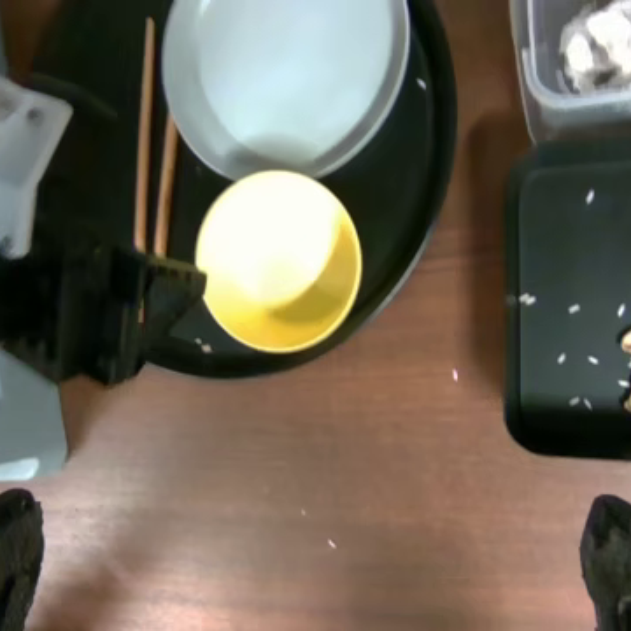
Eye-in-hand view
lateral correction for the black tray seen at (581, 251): right
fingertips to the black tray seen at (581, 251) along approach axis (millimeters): 277
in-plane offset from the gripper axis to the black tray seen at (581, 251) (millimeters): 172 to the right, 43 down
